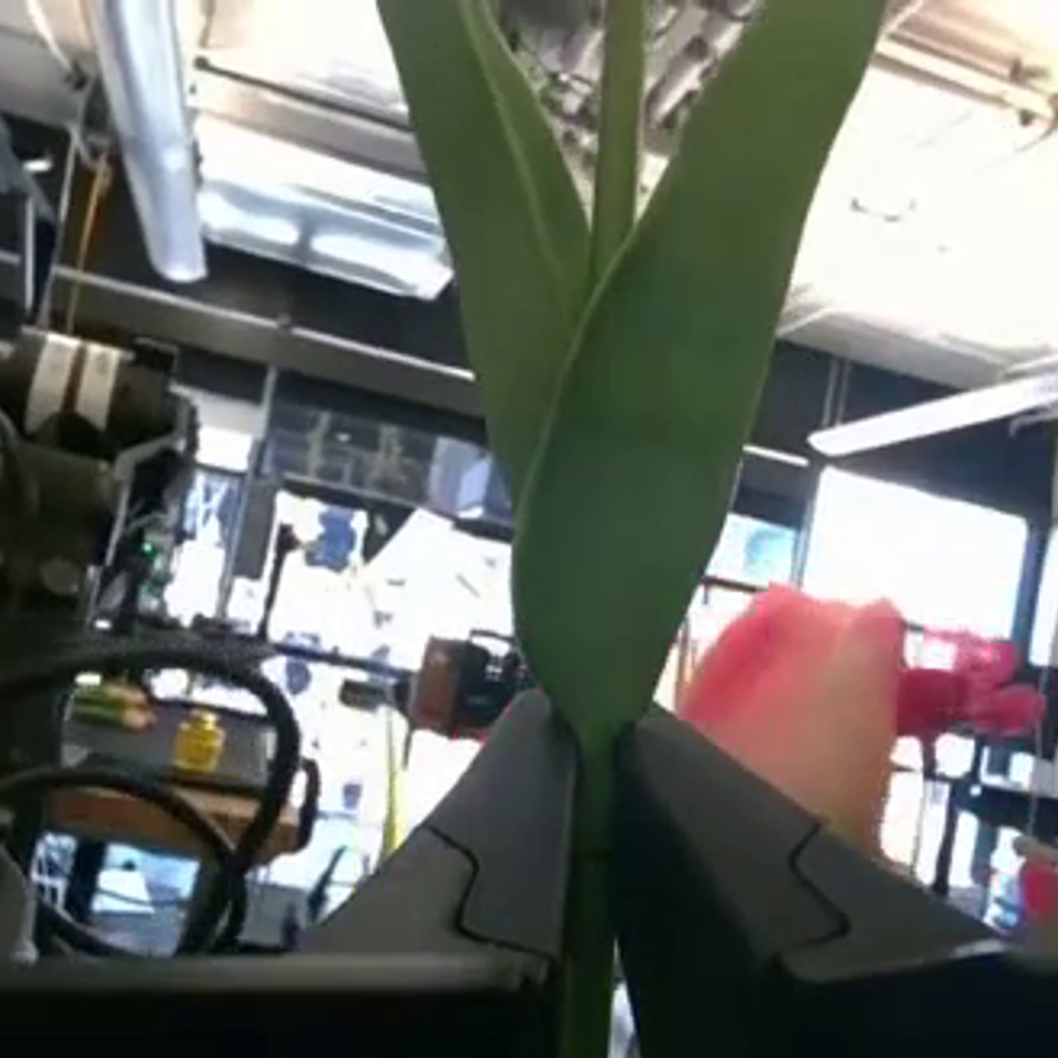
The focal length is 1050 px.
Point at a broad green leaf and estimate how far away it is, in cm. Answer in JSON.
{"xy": [628, 487], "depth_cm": 10.1}
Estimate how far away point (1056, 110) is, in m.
3.097
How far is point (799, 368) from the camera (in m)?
4.907
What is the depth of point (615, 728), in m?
0.097
